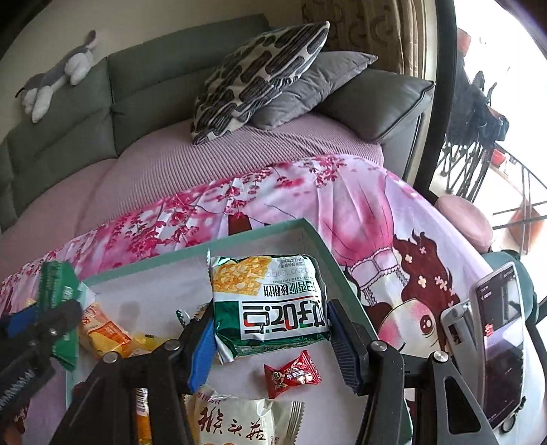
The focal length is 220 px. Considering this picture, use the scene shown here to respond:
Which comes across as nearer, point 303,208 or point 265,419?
point 265,419

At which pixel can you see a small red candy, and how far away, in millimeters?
(292,374), 129 millimeters

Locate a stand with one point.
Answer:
[464,344]

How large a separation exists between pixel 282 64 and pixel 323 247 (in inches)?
15.78

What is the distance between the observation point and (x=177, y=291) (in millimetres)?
208

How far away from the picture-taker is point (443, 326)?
0.150 m

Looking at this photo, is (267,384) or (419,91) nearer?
(267,384)

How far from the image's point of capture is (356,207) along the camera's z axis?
28.0 cm

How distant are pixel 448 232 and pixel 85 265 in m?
0.531

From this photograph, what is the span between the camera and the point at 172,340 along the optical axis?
7.1 cm

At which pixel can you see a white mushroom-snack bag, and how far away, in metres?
[240, 426], 0.098 metres

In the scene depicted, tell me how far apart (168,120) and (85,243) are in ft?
2.080

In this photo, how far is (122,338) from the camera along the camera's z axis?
14.3 centimetres

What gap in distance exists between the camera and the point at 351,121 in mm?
504

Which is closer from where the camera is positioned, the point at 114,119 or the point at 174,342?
the point at 174,342

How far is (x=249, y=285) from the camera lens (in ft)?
0.352

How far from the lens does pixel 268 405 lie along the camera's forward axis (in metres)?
0.113

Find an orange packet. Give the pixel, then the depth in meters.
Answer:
[104,333], 0.138 meters

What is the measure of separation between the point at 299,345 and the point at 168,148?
0.540 m

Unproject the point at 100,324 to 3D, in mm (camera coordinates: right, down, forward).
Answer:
(-166, 92, 144)

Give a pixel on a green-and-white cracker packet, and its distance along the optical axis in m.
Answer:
(269, 304), 0.101 m

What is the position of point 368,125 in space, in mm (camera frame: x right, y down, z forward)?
(233, -244, 472)
